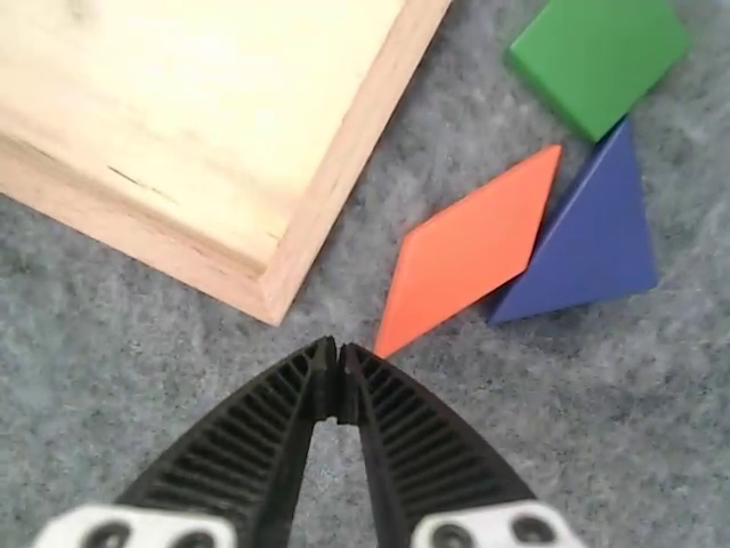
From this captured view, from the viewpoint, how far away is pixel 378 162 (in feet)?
0.473

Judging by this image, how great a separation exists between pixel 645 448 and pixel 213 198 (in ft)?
0.501

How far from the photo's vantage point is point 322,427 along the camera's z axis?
158 millimetres

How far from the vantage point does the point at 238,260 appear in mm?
142

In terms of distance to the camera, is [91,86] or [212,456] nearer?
[212,456]

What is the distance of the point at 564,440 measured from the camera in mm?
163

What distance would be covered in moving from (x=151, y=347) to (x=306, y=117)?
79 millimetres

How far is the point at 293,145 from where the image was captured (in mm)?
141

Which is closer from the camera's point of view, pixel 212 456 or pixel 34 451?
pixel 212 456

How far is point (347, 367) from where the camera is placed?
11.6cm

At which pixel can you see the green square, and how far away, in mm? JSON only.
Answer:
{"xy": [595, 58], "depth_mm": 137}

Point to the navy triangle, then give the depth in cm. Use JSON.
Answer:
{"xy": [587, 240], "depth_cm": 14.5}

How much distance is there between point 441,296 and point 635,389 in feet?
0.233

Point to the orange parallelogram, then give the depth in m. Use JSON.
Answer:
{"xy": [468, 252], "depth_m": 0.143}

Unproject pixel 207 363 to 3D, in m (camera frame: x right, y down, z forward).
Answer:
(-0.045, 0.028, 0.152)

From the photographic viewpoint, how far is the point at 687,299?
0.156 m

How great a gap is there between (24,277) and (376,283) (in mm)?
99

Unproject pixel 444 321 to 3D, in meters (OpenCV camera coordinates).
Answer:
(0.025, 0.016, 0.154)

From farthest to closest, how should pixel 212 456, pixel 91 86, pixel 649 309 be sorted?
pixel 649 309 > pixel 91 86 > pixel 212 456

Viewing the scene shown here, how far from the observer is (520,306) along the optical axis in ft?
0.486
